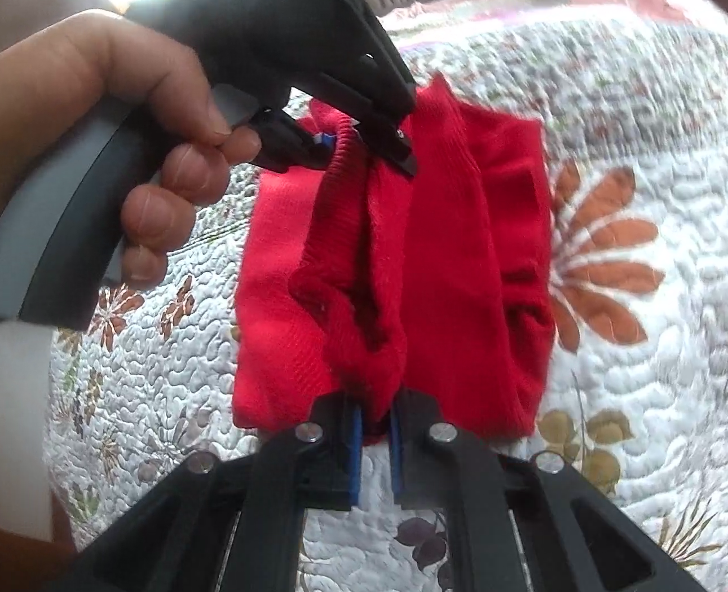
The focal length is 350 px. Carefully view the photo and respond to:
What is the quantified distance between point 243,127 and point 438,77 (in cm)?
20.9

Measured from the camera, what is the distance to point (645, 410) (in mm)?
138

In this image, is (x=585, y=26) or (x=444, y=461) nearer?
(x=444, y=461)

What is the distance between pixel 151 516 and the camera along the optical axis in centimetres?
5.0

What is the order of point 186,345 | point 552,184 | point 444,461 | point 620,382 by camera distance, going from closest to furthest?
point 444,461, point 620,382, point 552,184, point 186,345

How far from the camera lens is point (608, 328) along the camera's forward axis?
168 millimetres

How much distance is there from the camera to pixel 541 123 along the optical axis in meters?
0.23

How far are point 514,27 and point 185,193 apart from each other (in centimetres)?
33.3

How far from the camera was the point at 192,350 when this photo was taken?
33.3 centimetres

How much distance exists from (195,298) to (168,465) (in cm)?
18.9

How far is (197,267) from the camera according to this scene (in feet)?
1.26

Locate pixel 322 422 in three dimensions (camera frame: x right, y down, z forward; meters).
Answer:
(-0.012, 0.035, 0.090)

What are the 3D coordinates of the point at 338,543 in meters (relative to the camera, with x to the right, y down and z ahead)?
(-0.018, 0.166, 0.189)

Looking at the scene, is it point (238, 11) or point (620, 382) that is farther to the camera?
point (620, 382)

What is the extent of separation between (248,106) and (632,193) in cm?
26.0

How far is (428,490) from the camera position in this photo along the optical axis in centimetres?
6.9

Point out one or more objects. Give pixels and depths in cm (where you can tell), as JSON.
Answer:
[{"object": "red garment", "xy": [462, 250], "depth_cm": 21.5}, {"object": "bed", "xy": [681, 262]}]

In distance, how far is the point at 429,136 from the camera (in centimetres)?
24.8
